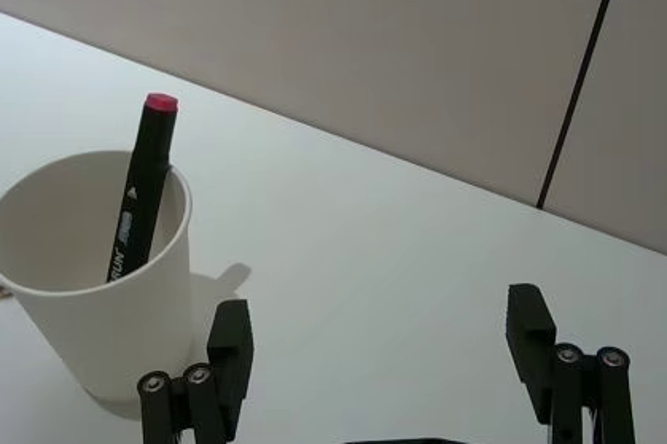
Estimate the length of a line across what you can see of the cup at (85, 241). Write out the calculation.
Real size ~ 12.5 cm
Edges: (83, 155), (89, 392)
Size in the image = sqrt((89 - 83)**2 + (392 - 155)**2) = 237 px
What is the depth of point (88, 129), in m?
0.505
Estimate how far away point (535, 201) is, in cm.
44.8
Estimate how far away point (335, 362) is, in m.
0.356
